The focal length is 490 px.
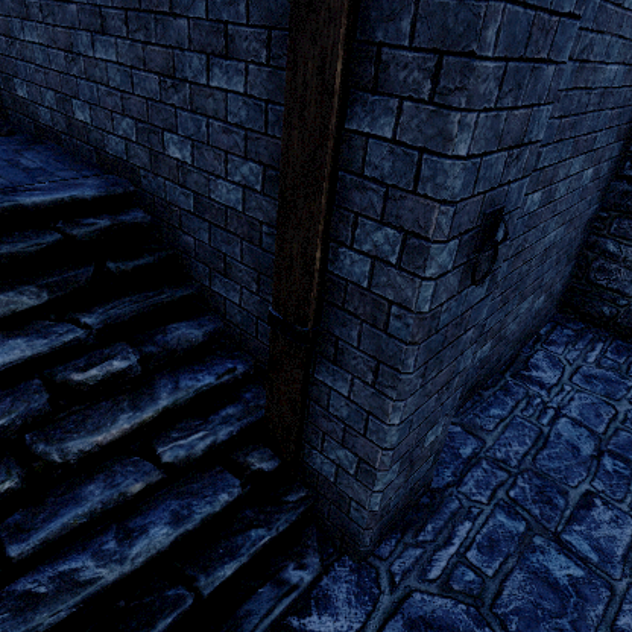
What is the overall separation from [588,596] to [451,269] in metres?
2.70

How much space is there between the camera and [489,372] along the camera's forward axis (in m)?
5.31

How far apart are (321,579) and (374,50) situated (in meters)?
3.19

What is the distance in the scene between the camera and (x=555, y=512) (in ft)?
13.1

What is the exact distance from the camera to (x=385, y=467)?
2960 millimetres

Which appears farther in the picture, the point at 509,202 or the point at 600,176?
the point at 600,176

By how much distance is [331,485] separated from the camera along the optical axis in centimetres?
334

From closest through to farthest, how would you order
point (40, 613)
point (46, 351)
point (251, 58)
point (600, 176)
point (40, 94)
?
point (40, 613) < point (251, 58) < point (46, 351) < point (40, 94) < point (600, 176)

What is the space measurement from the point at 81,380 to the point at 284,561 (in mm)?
1807

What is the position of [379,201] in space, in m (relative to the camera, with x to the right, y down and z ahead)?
(0.30, -0.55, 2.31)

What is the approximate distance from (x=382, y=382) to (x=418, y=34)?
168cm

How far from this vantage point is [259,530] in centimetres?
320

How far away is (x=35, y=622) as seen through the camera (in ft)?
7.83

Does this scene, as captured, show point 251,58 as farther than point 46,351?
No

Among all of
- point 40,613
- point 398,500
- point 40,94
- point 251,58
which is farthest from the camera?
point 40,94

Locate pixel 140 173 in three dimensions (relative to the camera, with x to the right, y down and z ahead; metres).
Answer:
(-1.47, -1.19, 4.05)

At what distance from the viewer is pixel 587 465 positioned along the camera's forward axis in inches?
177

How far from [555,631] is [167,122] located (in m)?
4.38

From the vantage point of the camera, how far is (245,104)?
9.74 ft

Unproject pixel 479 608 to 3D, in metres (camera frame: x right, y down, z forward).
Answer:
(1.09, 1.94, 3.27)

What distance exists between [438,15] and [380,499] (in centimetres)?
264

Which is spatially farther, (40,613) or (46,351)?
(46,351)

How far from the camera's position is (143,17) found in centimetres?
335
